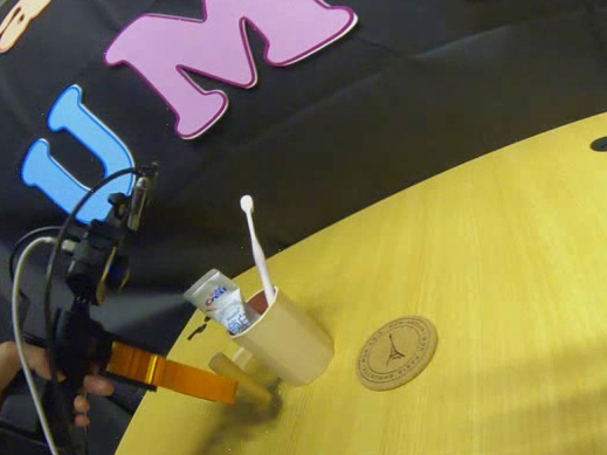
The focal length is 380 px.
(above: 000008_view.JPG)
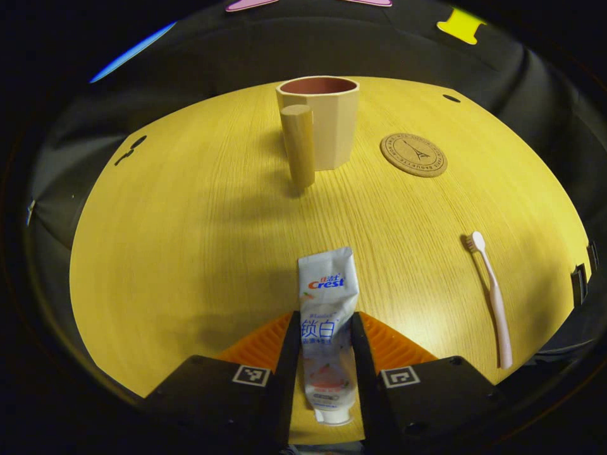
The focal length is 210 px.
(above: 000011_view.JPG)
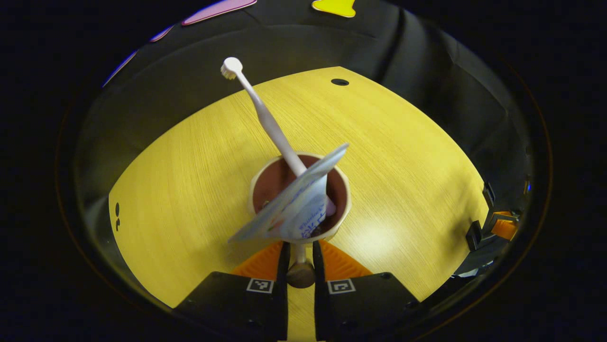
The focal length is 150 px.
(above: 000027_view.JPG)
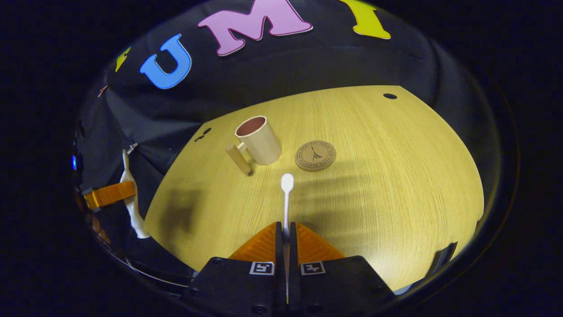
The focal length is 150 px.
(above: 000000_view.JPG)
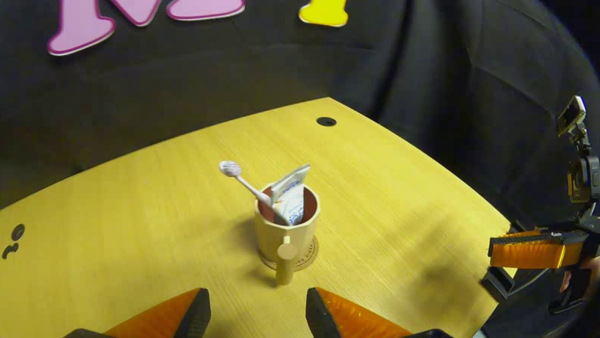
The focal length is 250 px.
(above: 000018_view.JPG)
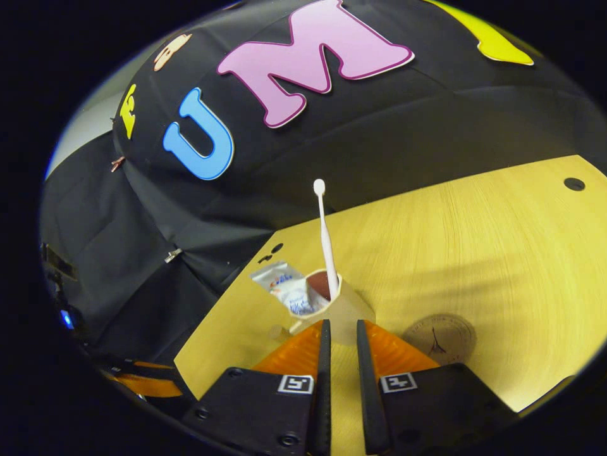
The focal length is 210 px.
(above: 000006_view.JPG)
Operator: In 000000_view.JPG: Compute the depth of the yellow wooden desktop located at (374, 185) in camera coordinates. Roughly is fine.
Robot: Depth: 209 mm.
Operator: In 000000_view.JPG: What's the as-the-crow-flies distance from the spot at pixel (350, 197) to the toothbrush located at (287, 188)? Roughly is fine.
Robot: About 131 mm apart.
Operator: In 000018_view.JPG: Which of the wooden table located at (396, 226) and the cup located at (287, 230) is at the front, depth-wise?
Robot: The cup, by the look of it.
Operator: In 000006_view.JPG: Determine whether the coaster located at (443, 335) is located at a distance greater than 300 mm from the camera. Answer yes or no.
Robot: no
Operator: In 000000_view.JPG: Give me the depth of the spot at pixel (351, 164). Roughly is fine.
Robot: Looks like 259 mm.
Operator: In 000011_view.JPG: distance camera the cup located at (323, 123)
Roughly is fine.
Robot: It's roughly 151 mm from the lens.
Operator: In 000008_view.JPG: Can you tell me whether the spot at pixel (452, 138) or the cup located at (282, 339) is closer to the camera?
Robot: Pretty sure it's the cup located at (282, 339).
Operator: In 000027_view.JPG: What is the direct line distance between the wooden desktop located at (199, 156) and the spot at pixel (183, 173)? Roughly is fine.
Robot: Estimated: 51 mm.
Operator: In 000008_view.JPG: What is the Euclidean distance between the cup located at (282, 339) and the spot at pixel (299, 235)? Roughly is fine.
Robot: roughly 426 mm
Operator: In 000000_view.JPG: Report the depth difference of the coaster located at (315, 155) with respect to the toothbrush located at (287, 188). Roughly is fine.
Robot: 156 mm.
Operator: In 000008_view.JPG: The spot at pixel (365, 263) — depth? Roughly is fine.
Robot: Close to 528 mm.
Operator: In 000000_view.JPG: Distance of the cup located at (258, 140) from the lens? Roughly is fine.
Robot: The depth is 286 mm.
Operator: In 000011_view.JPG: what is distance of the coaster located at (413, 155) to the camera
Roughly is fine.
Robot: Its depth is about 210 mm.
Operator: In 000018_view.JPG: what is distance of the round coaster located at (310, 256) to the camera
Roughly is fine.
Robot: It's 329 mm away.
